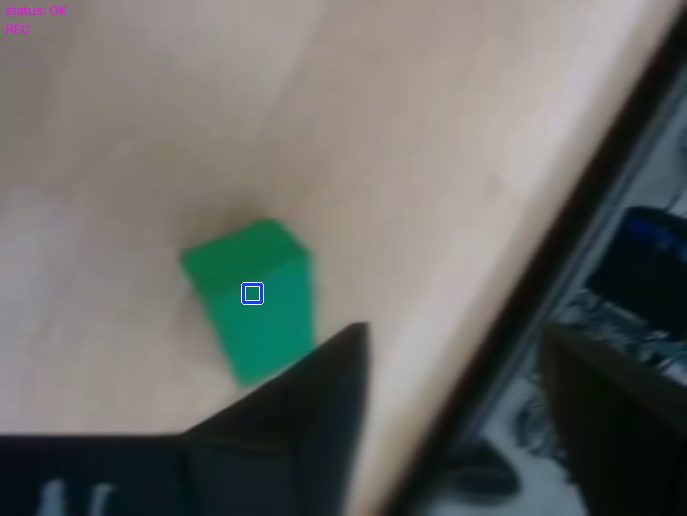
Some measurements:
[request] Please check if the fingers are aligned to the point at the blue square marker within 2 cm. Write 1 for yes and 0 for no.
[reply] 0
